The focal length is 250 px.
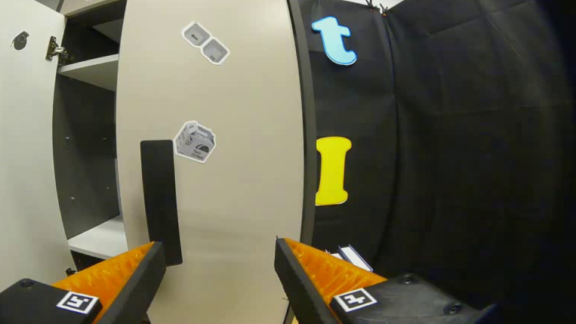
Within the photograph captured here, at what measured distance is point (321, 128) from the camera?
105.2cm

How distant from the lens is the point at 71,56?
0.324 meters

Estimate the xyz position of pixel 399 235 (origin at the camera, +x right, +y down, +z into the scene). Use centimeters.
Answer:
(59.5, 42.3, 109.6)

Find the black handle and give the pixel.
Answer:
[161,201]

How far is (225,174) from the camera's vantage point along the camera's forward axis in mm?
323

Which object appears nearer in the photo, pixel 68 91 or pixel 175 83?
pixel 175 83

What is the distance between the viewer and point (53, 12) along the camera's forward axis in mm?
220

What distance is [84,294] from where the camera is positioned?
0.191ft

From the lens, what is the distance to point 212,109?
30.3 centimetres

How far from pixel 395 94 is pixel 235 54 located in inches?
41.31

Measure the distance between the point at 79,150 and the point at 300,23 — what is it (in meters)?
0.568

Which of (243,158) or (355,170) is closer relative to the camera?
(243,158)

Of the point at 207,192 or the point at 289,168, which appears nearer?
the point at 207,192

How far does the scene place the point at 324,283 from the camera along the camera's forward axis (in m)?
0.103

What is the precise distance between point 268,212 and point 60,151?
1.471 ft

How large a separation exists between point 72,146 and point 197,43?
40.0cm

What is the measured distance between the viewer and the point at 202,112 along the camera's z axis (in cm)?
29.8

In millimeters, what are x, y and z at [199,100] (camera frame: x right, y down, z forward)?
(-115, -92, 294)
